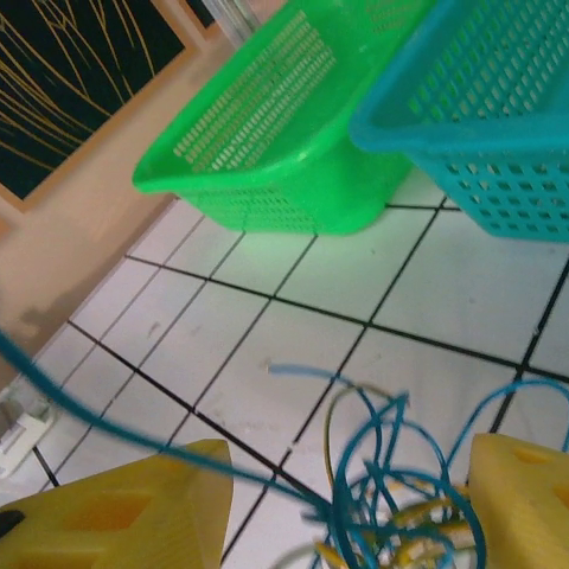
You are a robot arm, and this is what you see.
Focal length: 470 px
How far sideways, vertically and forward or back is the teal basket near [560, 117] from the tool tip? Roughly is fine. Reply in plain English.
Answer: Reaching the teal basket near [560, 117] means the fingers travel 73 millimeters to the right, 54 millimeters up and 98 millimeters forward.
